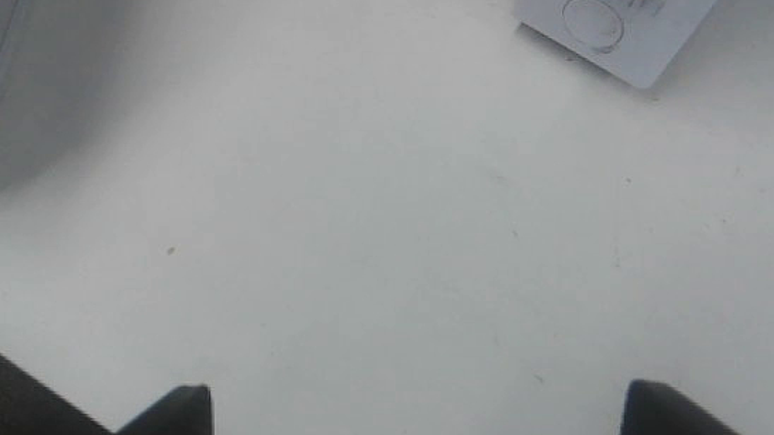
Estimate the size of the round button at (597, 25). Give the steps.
Actual span ≈ 3.6 cm
Opposite edges: (564, 7), (621, 38)
Apparent span = √((621 − 564)² + (38 − 7)²) = 65 px
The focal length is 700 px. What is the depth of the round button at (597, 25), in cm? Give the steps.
Distance = focal length × actual span / apparent span = 700 × 3.6 / 65 = 38.8 cm
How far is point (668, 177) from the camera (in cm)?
41.6
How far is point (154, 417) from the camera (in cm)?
10.2
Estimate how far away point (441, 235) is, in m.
0.39
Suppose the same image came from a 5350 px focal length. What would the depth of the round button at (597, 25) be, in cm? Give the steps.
Distance = focal length × actual span / apparent span = 5350 × 3.6 / 65 = 296.3 cm
